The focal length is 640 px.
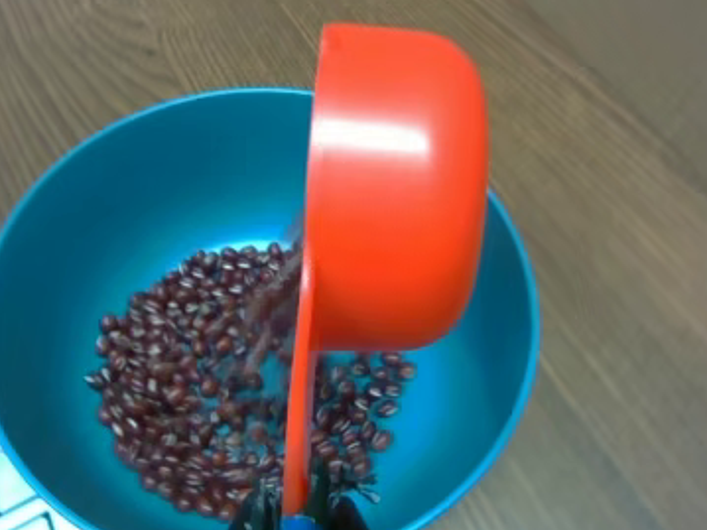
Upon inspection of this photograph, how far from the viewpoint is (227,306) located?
0.251 m

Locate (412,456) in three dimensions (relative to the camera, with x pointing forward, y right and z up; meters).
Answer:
(0.216, 0.020, -0.065)

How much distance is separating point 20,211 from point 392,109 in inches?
5.72

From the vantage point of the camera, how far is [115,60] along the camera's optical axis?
0.393 meters

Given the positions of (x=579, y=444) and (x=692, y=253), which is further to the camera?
(x=692, y=253)

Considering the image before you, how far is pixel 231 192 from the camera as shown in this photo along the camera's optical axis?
258 mm

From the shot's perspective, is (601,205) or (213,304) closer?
(213,304)

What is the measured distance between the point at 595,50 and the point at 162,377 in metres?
0.352

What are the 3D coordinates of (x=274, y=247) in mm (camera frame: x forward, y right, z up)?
(268, -33, 7)

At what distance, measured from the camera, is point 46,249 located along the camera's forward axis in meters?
0.209

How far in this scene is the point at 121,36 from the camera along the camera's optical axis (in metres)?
0.406

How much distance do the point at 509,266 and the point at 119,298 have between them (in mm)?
144

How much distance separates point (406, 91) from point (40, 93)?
33.6 cm

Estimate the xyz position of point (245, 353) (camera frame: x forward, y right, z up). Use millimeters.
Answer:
(239, -41, -33)

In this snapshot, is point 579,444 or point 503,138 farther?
point 503,138

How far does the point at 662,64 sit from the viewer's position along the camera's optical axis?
1.270ft

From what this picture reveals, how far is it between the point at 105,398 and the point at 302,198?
10.8 cm

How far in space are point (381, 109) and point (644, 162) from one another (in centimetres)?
32.8

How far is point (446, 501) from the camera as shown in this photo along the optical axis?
0.157 m

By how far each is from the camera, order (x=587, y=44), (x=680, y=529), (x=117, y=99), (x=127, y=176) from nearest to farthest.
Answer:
(x=127, y=176) < (x=680, y=529) < (x=117, y=99) < (x=587, y=44)

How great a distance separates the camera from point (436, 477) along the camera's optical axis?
0.623ft

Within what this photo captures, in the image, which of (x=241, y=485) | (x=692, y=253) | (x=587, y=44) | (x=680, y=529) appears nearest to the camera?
(x=241, y=485)

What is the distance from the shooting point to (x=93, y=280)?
23.1cm
